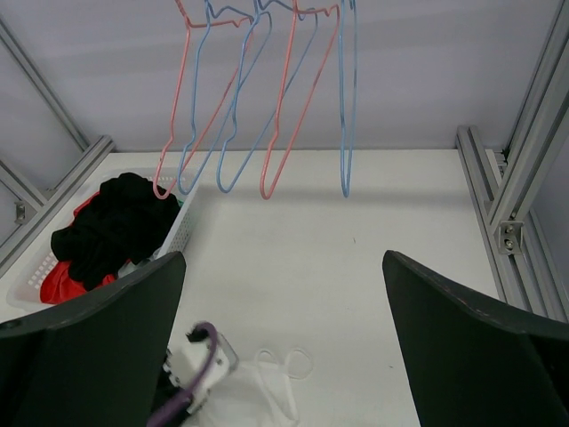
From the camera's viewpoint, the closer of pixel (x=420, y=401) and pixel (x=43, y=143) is pixel (x=420, y=401).
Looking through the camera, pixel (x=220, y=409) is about 50.6cm away.
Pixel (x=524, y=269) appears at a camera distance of 53.7cm.
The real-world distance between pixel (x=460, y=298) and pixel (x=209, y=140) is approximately 95.6cm.
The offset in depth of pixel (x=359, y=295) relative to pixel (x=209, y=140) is -38.5cm.
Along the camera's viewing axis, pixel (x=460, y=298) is 9.2cm out.
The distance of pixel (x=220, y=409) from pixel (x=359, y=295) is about 28.1cm.
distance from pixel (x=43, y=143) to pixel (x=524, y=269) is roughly 116.7cm
